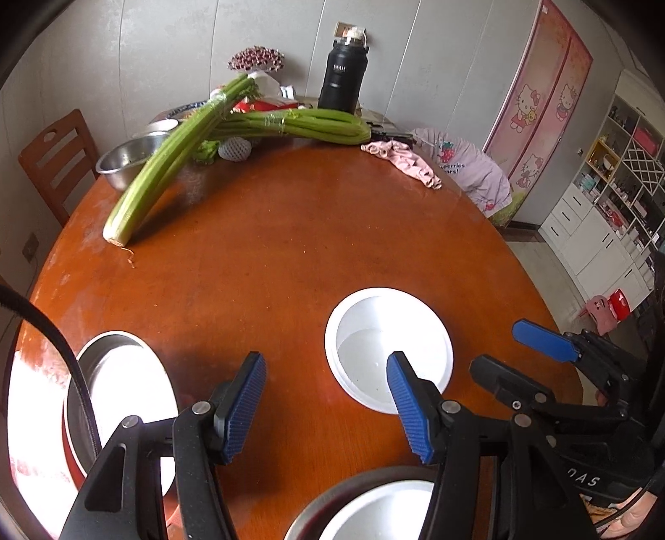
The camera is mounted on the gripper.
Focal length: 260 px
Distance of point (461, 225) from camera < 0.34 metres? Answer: no
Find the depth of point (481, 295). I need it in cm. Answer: 32.3 centimetres
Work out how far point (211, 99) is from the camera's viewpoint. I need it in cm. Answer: 34.5 centimetres
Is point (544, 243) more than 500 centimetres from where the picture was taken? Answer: no
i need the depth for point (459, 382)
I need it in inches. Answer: 9.1 inches
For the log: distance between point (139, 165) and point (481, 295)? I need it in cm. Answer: 54.8 centimetres
